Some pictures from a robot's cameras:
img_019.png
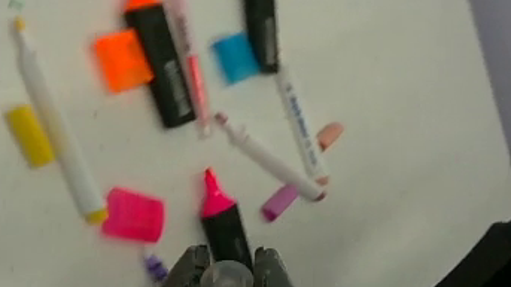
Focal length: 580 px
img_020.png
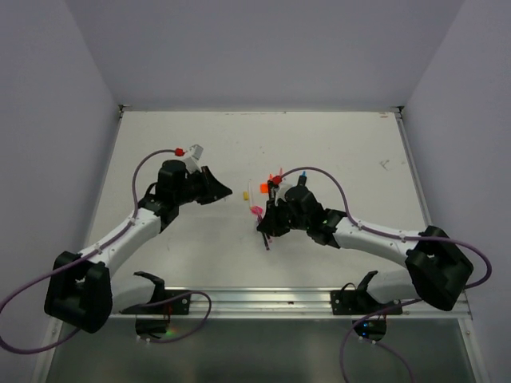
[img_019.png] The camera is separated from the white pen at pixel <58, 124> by 29.8 cm.
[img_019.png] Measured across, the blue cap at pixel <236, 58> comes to 2.7 cm.
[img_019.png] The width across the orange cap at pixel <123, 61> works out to 2.7 cm.
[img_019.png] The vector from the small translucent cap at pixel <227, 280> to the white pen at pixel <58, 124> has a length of 20.9 cm.
